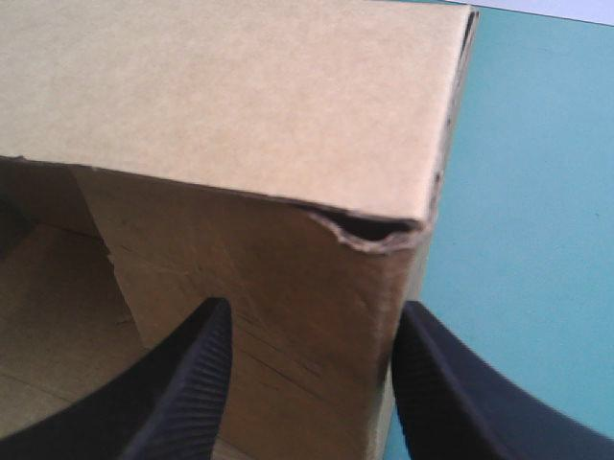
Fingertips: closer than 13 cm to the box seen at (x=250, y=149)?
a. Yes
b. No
a.
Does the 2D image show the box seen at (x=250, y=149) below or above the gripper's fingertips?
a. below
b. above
b.
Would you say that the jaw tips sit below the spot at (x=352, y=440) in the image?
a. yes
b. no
b.
